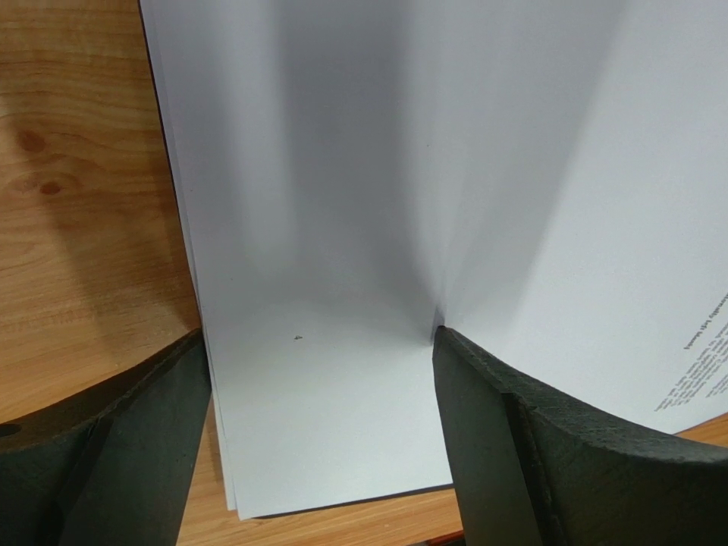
1. Locate any sheets with one point.
<345, 171>
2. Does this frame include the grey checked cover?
no
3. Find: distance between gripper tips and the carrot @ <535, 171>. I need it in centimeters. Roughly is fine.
not in view
